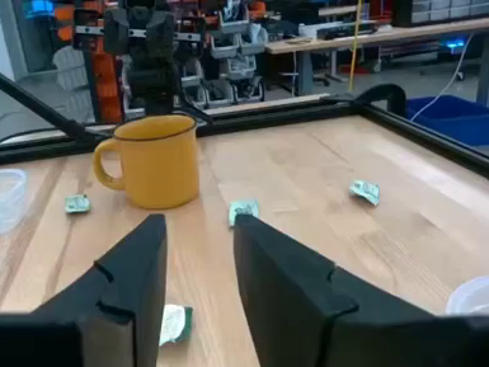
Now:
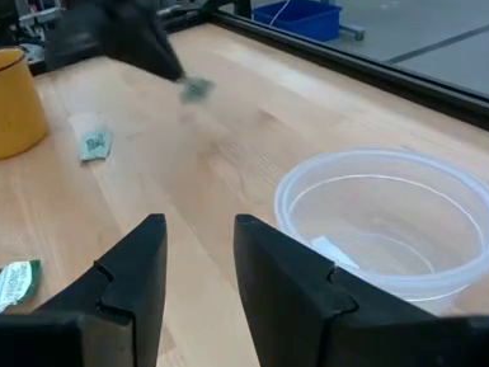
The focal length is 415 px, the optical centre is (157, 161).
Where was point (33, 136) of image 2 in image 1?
[187, 195]
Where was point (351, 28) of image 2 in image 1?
out of view
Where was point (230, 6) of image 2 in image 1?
[383, 103]
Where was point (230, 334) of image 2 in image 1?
out of view
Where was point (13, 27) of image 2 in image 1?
[176, 95]
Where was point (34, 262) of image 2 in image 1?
[188, 308]
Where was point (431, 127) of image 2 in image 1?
out of view
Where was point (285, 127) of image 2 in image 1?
[444, 236]
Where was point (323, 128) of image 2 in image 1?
out of view
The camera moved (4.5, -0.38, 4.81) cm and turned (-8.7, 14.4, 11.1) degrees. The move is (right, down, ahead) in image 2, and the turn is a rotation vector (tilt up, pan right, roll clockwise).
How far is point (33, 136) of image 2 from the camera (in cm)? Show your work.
Same point in image 1: (187, 195)
Lens distortion: small
Corrected for the turn = (187, 195) rotated by (8.7, -14.4, -11.1) degrees = (82, 136)
Parallax in x = 82 − 33 = 49 px
Pixels from centre = 82 − 157 = -75 px
Depth = (focal length × move right − pixels from centre × move ahead) ÷ parallax = (415 × 4.5 − (-75) × 4.81) ÷ 49 = (1867.5 − (-360.75)) ÷ 49 = 2228.25 ÷ 49 = 45.5 cm
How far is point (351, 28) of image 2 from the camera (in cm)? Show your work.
Same point in image 1: out of view, so can't triangulate
Depth by eye ≈ 253.5 cm
